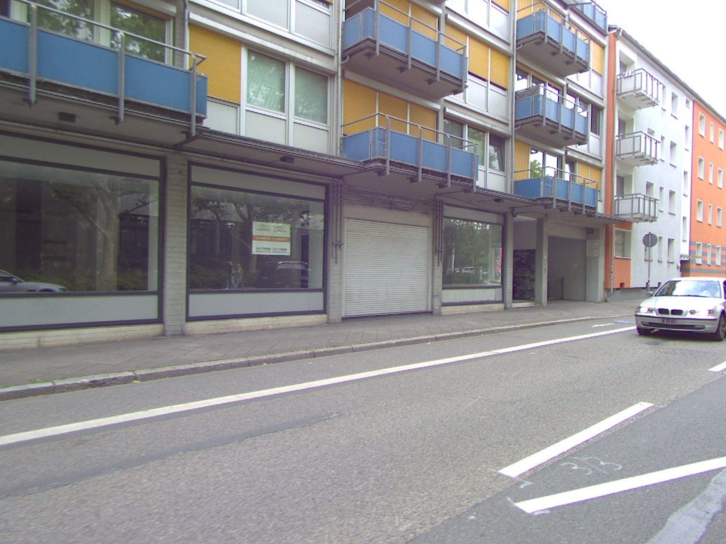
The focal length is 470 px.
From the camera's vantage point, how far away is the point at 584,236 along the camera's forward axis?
2278 centimetres

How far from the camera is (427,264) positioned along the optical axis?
47.4 feet

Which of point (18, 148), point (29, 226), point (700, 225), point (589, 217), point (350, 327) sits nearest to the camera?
point (18, 148)

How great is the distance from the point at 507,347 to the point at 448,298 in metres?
5.93

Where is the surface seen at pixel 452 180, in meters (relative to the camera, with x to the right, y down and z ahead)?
(2.42, -2.36, 12.87)

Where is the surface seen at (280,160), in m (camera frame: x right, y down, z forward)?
(-1.85, -2.40, 10.48)

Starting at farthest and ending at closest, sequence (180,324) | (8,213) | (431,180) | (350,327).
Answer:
1. (8,213)
2. (431,180)
3. (350,327)
4. (180,324)

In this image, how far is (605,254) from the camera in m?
22.8

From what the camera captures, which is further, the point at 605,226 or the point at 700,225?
the point at 700,225

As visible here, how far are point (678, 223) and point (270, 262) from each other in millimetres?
28712

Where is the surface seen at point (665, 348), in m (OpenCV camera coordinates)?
(5.92, 1.44, 9.53)

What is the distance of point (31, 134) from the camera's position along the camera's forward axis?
24.9 feet

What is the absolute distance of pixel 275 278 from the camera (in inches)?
543

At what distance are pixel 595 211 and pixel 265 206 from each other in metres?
13.9

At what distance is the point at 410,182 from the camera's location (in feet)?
43.0

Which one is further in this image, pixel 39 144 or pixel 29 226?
pixel 29 226

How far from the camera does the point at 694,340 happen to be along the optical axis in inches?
421

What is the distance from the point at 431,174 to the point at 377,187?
1.54m

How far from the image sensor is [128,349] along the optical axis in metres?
7.55

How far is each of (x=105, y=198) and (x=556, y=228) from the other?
17.5 meters

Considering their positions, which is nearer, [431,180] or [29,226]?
[431,180]

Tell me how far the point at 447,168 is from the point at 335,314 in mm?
4726

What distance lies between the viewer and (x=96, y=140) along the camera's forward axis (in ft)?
26.8
